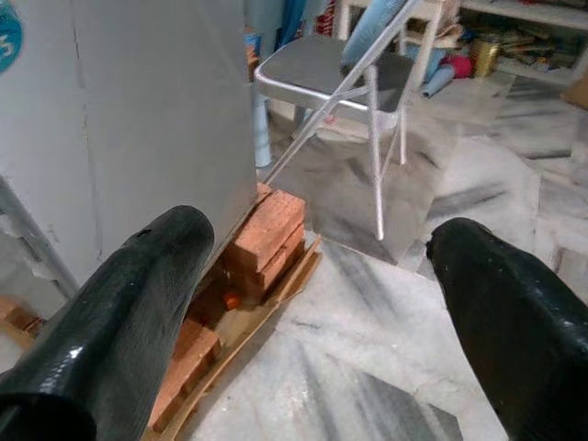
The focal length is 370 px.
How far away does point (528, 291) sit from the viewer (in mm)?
67

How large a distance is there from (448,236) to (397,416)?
2.718 ft

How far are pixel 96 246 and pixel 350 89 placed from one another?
621mm

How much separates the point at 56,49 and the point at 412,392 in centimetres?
86.9

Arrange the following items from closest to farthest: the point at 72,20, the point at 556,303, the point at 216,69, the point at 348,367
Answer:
the point at 556,303
the point at 72,20
the point at 216,69
the point at 348,367

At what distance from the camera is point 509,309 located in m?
0.07

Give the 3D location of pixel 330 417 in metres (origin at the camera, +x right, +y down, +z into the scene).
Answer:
(0.077, 0.427, 0.785)

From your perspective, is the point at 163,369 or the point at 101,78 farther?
the point at 101,78

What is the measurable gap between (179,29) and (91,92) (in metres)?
0.16

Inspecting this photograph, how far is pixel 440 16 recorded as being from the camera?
161.1 cm

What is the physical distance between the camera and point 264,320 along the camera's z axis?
85.7 centimetres

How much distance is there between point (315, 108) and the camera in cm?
92.1

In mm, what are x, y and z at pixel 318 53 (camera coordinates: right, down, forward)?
(69, -458, 1058)

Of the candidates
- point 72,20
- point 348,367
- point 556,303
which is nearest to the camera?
point 556,303

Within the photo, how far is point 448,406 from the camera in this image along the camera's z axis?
31.50 inches

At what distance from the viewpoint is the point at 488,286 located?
0.08 meters

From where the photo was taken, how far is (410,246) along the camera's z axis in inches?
43.48

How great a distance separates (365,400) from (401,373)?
0.351ft

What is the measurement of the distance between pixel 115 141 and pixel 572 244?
49.97 inches

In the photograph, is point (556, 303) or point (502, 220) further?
point (502, 220)

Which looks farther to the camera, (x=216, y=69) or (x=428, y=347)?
(x=428, y=347)

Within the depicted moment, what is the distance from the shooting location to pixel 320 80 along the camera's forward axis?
3.084 feet

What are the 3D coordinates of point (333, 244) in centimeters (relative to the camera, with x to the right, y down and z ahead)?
(11.5, 8.7, 110.4)
